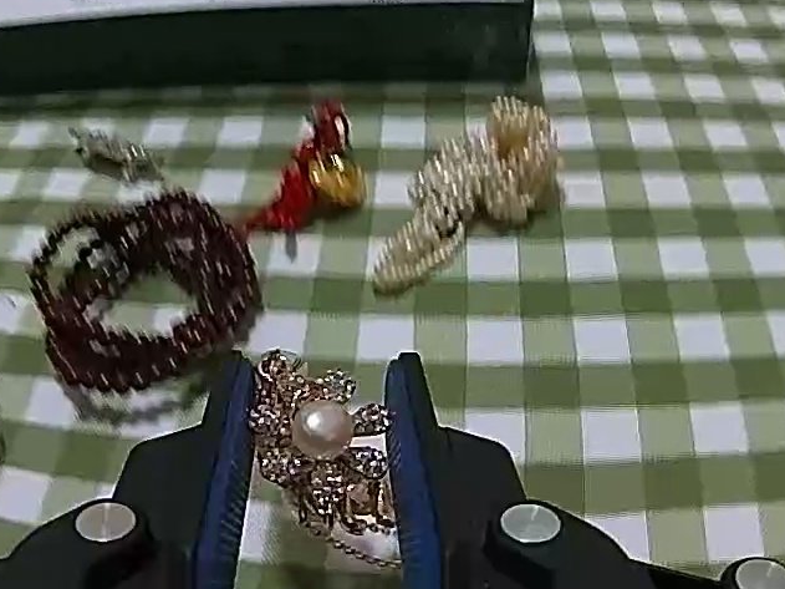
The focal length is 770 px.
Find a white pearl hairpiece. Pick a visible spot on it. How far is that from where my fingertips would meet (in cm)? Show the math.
Where the fingertips would meet: pixel (328, 400), depth ≈ 12.9 cm
White pearl hairpiece: pixel (497, 174), depth ≈ 22.1 cm
Forward = object depth − fingertip depth = 22.1 − 12.9 = 9.2 cm
Right of the fingertips ≈ 5.0 cm
Down from the fingertips ≈ -4.0 cm
Total distance = √(forward² + right² + down²) = √(9.2² + 5.0² + (-4.0)²) = 11.2 cm
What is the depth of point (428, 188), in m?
0.233
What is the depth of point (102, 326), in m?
0.212
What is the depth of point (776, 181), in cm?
22.6
